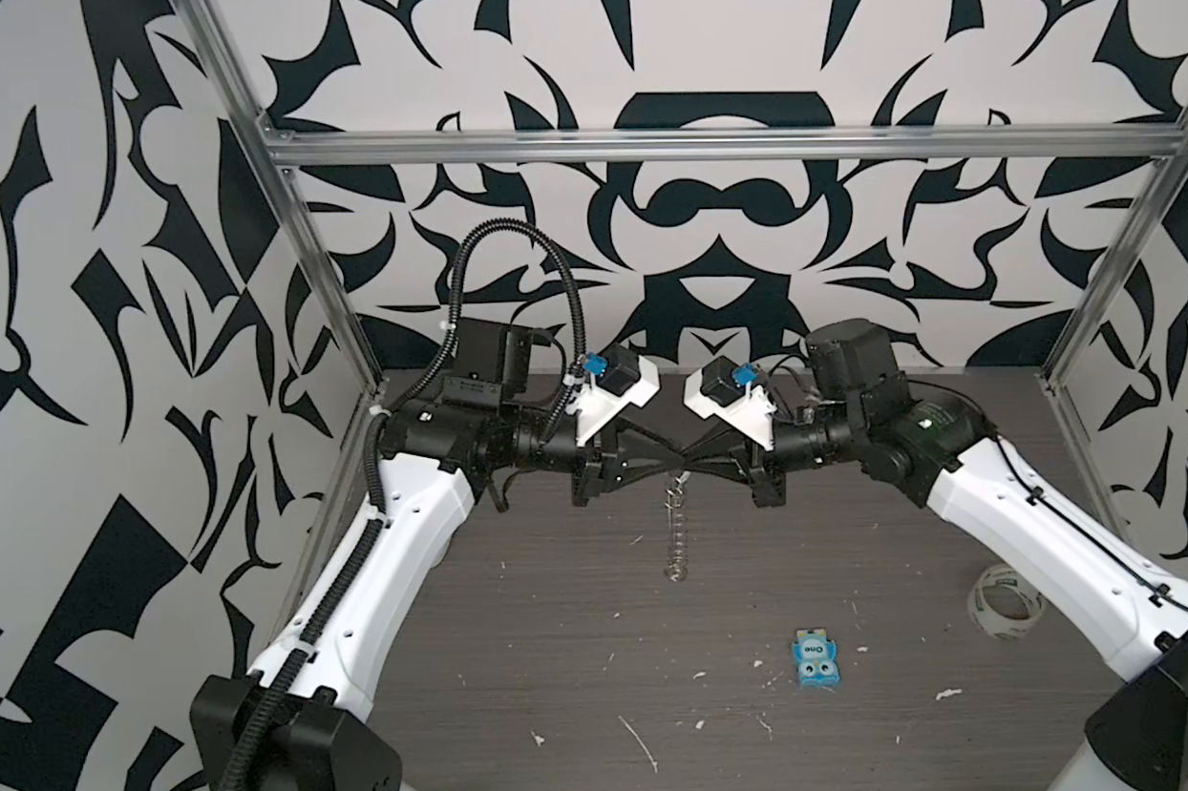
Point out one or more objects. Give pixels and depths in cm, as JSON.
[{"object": "blue owl eraser", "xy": [817, 657], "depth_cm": 89.9}]
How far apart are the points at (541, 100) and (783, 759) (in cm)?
85.5
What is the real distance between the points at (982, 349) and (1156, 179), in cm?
35.0
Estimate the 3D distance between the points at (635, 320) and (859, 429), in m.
0.66
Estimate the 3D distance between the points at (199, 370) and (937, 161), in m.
0.97
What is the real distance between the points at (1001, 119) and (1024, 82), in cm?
5.3
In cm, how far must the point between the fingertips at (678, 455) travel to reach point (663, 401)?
9.8
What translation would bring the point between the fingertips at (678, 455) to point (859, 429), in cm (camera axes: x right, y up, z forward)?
15.0, 2.2, -10.2
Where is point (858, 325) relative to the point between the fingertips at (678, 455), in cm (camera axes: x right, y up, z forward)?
14.8, 10.8, -10.3
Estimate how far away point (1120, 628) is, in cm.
46.3
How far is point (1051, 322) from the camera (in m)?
1.21
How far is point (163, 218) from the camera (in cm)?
78.4
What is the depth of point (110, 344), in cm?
71.0
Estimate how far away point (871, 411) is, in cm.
59.1
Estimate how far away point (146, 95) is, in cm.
76.1
